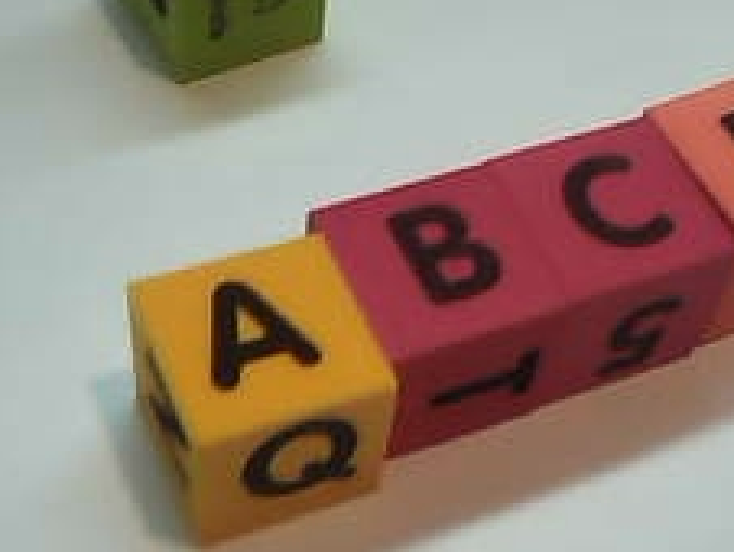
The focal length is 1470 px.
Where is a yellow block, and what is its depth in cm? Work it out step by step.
Location: (261, 365)
Endpoints: (228, 257), (304, 512)
Size in the image = sqrt((304 - 228)^2 + (512 - 257)^2) = 266 px
Actual size: about 6.7 cm
Depth = focal length * actual size / size in the image = 1470 * 6.7 / 266 = 37.0 cm
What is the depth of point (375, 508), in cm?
38.2
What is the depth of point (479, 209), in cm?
37.9
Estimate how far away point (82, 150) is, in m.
0.439
